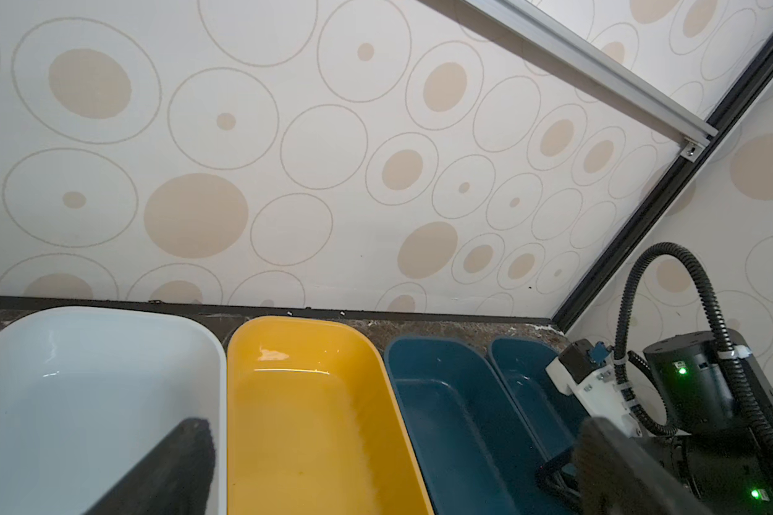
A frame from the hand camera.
<question>Estimate the straight-line distance from the gripper tips to the white tub located at column 84, row 380.</question>
<answer>386 mm</answer>
